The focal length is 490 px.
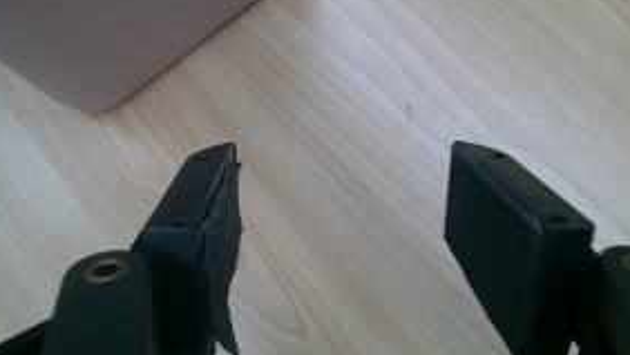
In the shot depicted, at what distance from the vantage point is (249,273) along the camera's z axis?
0.203 m

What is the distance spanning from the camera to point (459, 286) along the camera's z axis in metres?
0.202

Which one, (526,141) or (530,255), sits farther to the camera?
(526,141)

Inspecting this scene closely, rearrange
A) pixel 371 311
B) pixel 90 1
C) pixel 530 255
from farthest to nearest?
pixel 371 311 → pixel 90 1 → pixel 530 255

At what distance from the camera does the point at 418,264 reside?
0.204m

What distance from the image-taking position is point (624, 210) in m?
0.208

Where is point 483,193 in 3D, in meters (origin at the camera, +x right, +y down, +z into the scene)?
(0.030, 0.003, 0.088)

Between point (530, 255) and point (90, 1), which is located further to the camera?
point (90, 1)

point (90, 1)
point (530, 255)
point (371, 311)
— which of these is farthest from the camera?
point (371, 311)

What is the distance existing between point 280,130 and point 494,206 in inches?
5.62

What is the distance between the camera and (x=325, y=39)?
0.743 feet

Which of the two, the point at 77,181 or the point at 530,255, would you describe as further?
the point at 77,181

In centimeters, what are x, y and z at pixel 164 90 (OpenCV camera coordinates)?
(-7.0, -4.0, 22.1)

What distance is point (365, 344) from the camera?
0.197 metres

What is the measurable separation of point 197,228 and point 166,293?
0.011 m

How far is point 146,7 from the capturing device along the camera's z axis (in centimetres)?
17.7

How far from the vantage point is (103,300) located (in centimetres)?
6.1

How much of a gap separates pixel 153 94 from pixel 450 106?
0.136 m

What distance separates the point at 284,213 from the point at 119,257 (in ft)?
0.457

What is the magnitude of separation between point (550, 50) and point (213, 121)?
0.524 feet

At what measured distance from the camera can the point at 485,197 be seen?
87mm

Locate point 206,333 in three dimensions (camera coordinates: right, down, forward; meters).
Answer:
(-0.017, 0.024, 0.076)

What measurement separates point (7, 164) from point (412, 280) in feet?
0.604
